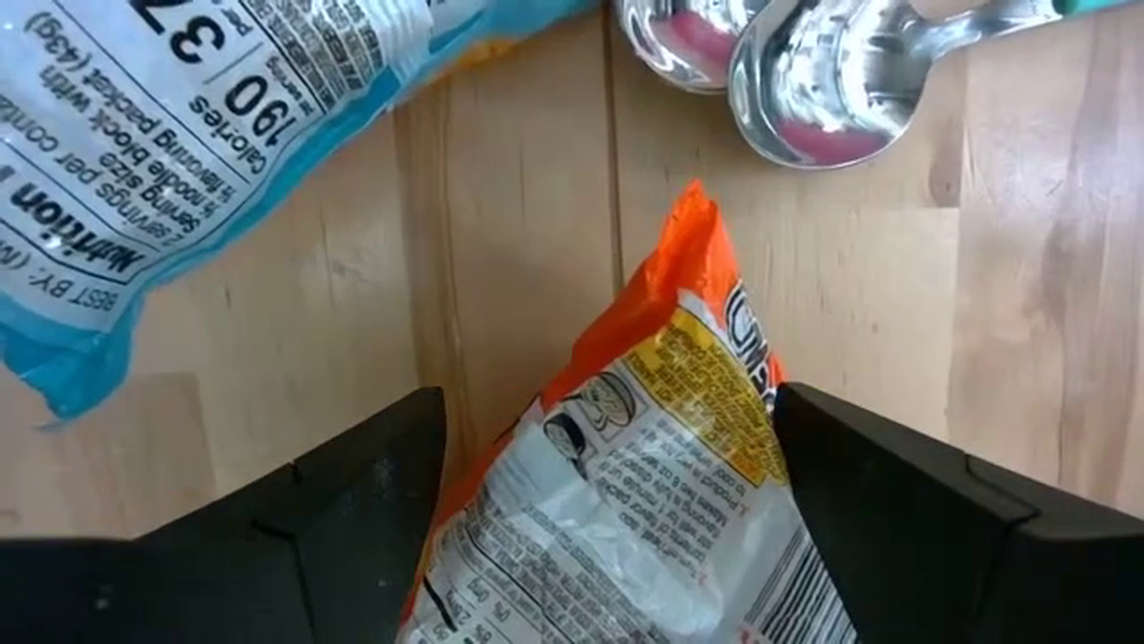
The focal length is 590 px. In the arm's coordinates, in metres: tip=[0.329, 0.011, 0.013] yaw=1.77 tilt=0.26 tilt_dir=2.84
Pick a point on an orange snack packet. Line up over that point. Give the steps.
Orange snack packet: pixel (653, 483)
Going straight down, the gripper lands at: (628, 423)
Gap right in the picture: about 0.002 m
Gap up in the picture: about -0.006 m
Picture right, in the arm's axes = (cos(yaw), sin(yaw)) = (cos(1.77), sin(1.77)) = (-0.198, 0.980)
Picture up, in the arm's axes = (-sin(yaw), cos(yaw)) = (-0.980, -0.198)
Move = gap right * picture right + gap up * picture up = 0.002 * (-0.198, 0.980) + (-0.006) * (-0.980, -0.198) = (0.005, 0.003) m
Target = tip + move = (0.329, 0.011) + (0.005, 0.003) = (0.334, 0.014) m
Distance to move = sqrt(0.005^2 + 0.003^2) = 0.006 m
Lined up before the move (within 0.02 m)? 0.006 < 0.02, so yes
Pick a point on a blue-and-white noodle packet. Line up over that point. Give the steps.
Blue-and-white noodle packet: pixel (197, 133)
Going straight down, the gripper lands at: (628, 423)
Gap right in the picture: about -0.059 m
Gap up in the picture: about 0.047 m
Picture right, in the arm's axes = (cos(yaw), sin(yaw)) = (cos(1.77), sin(1.77)) = (-0.198, 0.980)
Picture up, in the arm's axes = (-sin(yaw), cos(yaw)) = (-0.980, -0.198)
Move = gap right * picture right + gap up * picture up = -0.059 * (-0.198, 0.980) + 0.047 * (-0.980, -0.198) = (-0.034, -0.067) m
Target = tip + move = (0.329, 0.011) + (-0.034, -0.067) = (0.295, -0.056) m
Distance to move = sqrt((-0.034)^2 + (-0.067)^2) = 0.075 m
Lined up before the move (within 0.02 m)? 0.075 >= 0.02, so no
